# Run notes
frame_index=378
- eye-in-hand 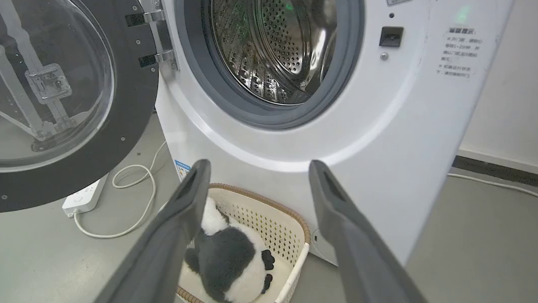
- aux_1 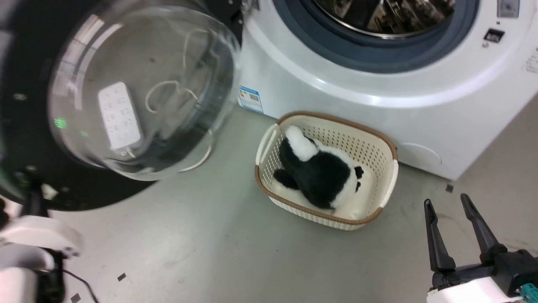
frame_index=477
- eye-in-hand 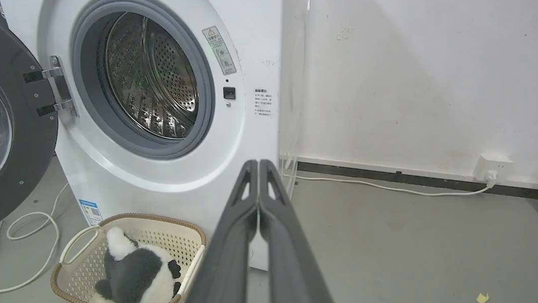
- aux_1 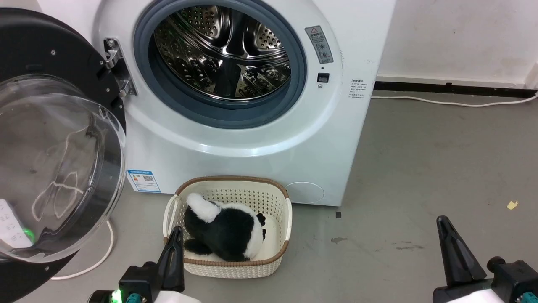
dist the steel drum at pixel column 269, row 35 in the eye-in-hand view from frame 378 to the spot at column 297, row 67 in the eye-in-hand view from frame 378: 0.132 metres
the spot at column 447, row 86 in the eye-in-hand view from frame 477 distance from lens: 0.828 metres
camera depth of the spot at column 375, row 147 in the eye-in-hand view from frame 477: 0.966 metres
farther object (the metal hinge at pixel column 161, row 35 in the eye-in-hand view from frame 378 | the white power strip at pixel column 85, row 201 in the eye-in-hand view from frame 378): the white power strip
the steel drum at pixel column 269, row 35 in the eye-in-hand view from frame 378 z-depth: 0.754 metres
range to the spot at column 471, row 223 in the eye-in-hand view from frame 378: 0.639 metres
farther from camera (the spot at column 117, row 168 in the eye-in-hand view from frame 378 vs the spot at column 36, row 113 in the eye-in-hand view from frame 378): the spot at column 117, row 168 in the eye-in-hand view from frame 378
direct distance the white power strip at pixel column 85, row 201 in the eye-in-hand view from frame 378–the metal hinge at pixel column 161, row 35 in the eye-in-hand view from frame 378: 0.608 metres
